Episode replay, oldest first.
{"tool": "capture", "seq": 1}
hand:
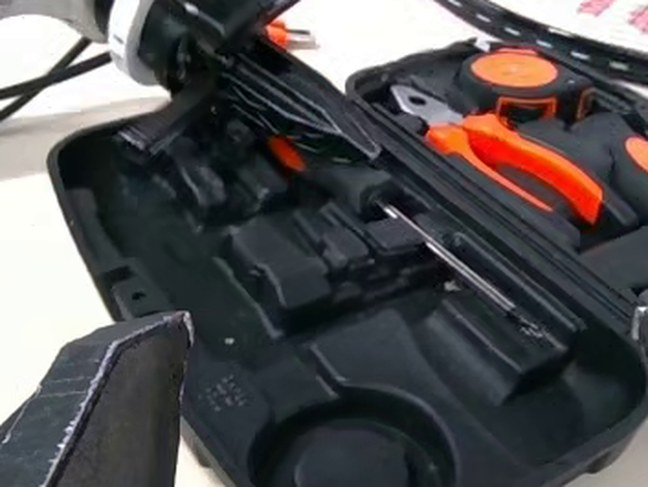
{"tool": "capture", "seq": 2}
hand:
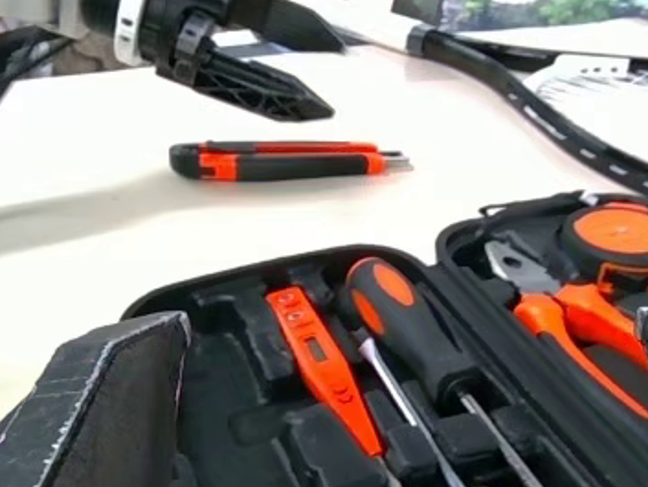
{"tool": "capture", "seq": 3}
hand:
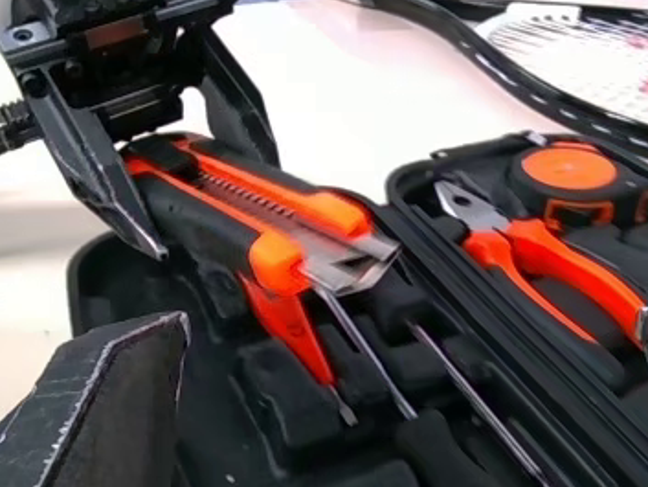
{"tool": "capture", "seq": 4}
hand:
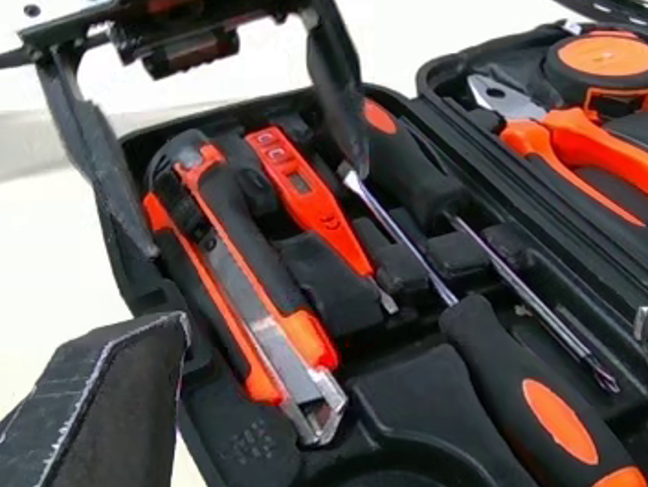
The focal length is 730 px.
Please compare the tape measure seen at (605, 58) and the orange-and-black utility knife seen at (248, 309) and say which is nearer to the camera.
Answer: The orange-and-black utility knife.
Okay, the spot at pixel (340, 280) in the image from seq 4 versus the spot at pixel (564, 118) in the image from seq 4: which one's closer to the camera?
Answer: The spot at pixel (340, 280) in the image from seq 4.
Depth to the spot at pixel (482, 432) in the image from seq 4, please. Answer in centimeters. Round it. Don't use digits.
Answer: Nineteen centimetres.
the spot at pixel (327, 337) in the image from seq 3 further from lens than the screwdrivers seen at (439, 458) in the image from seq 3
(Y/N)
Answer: Y.
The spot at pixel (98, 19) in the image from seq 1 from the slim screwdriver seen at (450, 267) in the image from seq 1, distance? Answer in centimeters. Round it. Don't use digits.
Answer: Nineteen centimetres.
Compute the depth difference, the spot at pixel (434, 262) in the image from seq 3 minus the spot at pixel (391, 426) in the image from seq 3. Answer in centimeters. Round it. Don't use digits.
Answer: Six centimetres.
